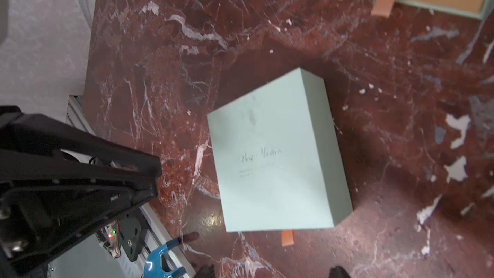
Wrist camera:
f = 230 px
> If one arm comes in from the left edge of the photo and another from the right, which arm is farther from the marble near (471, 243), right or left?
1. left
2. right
1
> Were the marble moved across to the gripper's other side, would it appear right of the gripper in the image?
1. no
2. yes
1
